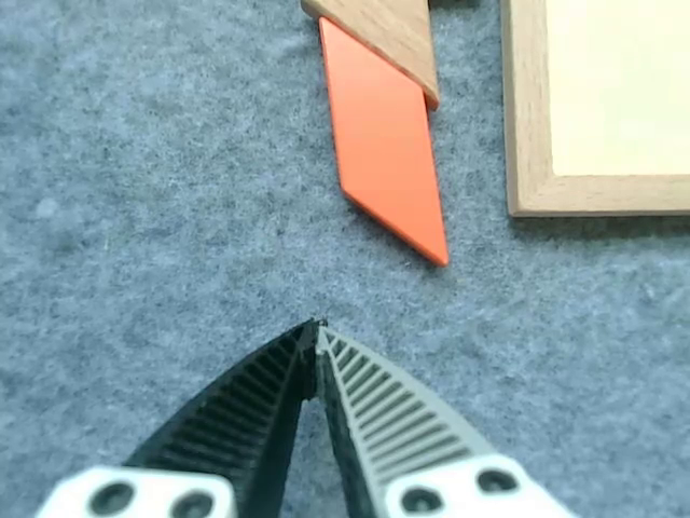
### Distance of the point at <591, 138> from the lens (millimetres)?
Roughly 132 mm.

### I'd like the distance from the camera to the point at <322, 176>. Use millimetres.
That's 137 mm.

### Range to the point at <143, 404> (millimetres)?
Roughly 133 mm.

### distance camera the point at <180, 283>
Use millimetres.
Depth: 135 mm.

